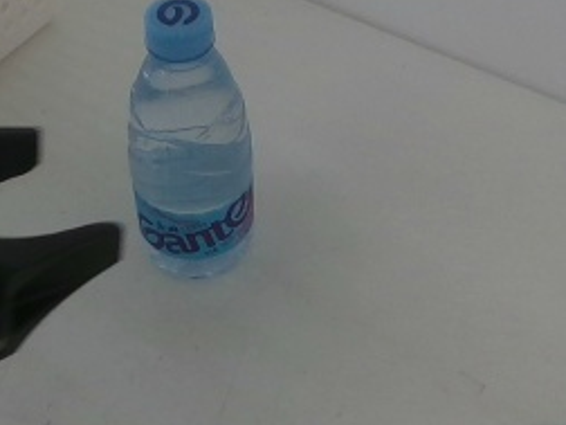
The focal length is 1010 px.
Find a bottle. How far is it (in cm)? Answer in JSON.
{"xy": [194, 145], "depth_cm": 49.2}
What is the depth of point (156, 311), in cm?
55.9
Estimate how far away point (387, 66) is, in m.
0.67
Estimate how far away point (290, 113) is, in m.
0.65
